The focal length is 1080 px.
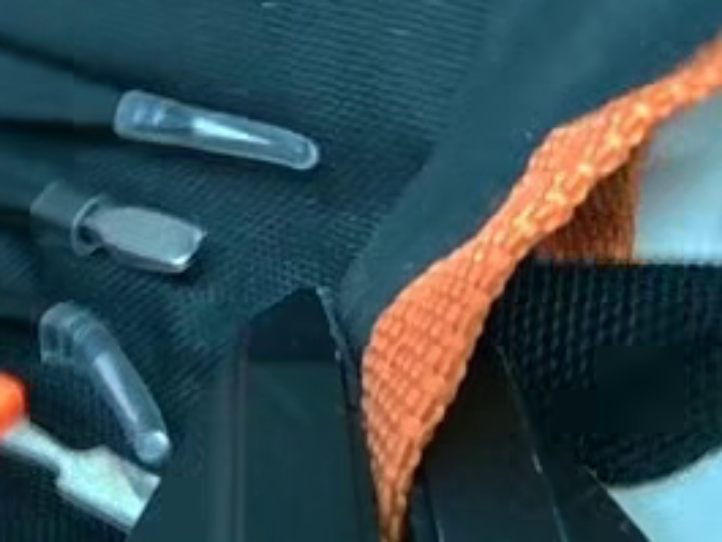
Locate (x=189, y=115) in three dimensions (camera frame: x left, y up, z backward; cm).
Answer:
(1.9, 1.7, -11.8)

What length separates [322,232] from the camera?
109 millimetres

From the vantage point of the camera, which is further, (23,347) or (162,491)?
(23,347)

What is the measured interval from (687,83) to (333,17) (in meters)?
0.04

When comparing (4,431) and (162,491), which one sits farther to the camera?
(4,431)

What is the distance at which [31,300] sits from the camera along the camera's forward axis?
4.62 inches

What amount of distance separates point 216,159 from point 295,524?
62 mm

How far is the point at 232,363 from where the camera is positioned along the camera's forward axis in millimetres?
73

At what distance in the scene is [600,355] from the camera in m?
0.09

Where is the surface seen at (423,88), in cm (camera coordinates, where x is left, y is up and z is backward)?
(-0.6, 1.9, -11.0)

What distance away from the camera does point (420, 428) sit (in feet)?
0.23

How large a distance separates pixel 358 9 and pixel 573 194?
46 millimetres

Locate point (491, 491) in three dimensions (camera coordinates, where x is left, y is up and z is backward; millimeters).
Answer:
(-8, -13, -67)

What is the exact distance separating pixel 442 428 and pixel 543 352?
2.2 centimetres

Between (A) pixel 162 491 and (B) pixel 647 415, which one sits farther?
(B) pixel 647 415

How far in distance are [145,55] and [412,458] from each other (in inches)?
2.93

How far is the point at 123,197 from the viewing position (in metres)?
0.12

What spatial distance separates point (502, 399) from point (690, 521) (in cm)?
3.3

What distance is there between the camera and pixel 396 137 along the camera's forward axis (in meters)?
0.11

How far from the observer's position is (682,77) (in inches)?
3.53

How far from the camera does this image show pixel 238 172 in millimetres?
115
